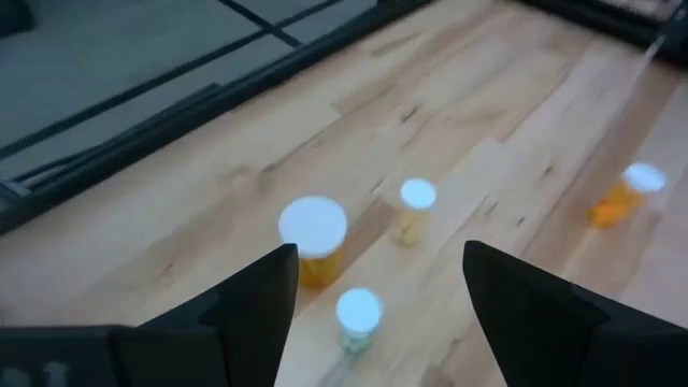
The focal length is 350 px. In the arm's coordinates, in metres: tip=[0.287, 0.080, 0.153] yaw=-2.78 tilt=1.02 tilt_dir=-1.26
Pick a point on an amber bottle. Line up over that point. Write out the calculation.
Amber bottle: pixel (312, 239)
Where the gripper would land: (345, 372)
Gap right in the image ≈ -0.027 m
Gap up in the image ≈ 0.066 m
Image right, in the arm's axes = (cos(yaw), sin(yaw)) = (cos(-2.78), sin(-2.78)) = (-0.935, -0.354)
Image up, in the arm's axes = (-sin(yaw), cos(yaw)) = (0.354, -0.935)
Move = gap right * image right + gap up * image up = -0.027 * (-0.935, -0.354) + 0.066 * (0.354, -0.935) = (0.049, -0.052) m
Goal = tip + move = (0.287, 0.080) + (0.049, -0.052) = (0.336, 0.028) m
Distance to move = sqrt(0.049^2 + (-0.052)^2) = 0.071 m
Lined up before moving (within 0.02 m)? 0.071 >= 0.02, so no
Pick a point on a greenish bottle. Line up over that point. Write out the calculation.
Greenish bottle: pixel (358, 315)
Where the gripper would land: (345, 372)
Gap right in the image ≈ 0.004 m
Gap up in the image ≈ 0.018 m
Image right, in the arm's axes = (cos(yaw), sin(yaw)) = (cos(-2.78), sin(-2.78)) = (-0.935, -0.354)
Image up, in the arm's axes = (-sin(yaw), cos(yaw)) = (0.354, -0.935)
Move = gap right * image right + gap up * image up = 0.004 * (-0.935, -0.354) + 0.018 * (0.354, -0.935) = (0.003, -0.018) m
Goal = tip + move = (0.287, 0.080) + (0.003, -0.018) = (0.290, 0.062) m
Distance to move = sqrt(0.003^2 + (-0.018)^2) = 0.018 m
Lined up before moving (within 0.02 m)? 0.018 < 0.02, so yes
